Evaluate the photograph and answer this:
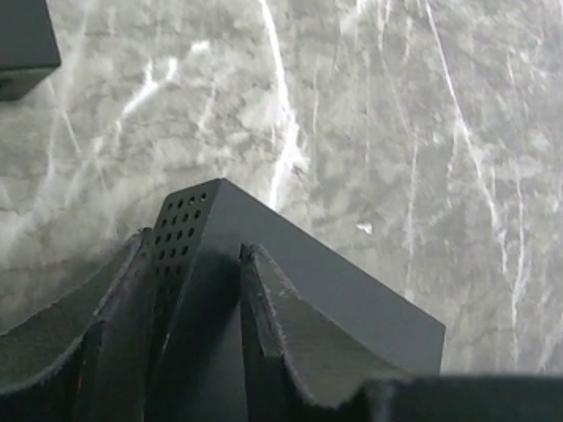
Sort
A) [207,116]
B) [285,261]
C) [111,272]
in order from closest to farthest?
[111,272], [285,261], [207,116]

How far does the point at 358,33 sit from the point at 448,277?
105mm

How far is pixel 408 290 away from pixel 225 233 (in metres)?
0.112

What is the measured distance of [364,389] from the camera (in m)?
0.037

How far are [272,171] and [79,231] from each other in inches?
2.81

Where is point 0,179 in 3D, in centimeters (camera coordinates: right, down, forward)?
(-6.6, -0.7, 14.1)

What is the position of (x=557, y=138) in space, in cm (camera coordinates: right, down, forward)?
(15.3, -4.1, 35.8)

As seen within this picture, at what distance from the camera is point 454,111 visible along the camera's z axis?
28.7cm

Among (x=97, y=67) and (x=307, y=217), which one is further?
(x=307, y=217)

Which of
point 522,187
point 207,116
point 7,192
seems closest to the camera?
point 7,192

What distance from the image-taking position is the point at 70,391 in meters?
0.069

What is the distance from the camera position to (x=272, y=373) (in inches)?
2.96

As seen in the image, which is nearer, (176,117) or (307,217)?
(176,117)

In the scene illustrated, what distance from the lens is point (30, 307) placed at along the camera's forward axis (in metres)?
0.141

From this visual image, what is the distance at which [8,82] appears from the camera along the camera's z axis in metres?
0.130

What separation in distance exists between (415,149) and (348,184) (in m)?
0.048

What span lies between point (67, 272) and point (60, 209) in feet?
0.052

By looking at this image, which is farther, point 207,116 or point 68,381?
point 207,116

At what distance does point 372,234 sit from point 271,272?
116 mm

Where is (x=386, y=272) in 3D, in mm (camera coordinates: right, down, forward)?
(38, 22, 233)

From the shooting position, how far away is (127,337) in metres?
0.105

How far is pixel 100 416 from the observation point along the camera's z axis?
0.085m

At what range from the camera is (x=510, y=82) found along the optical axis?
13.02 inches
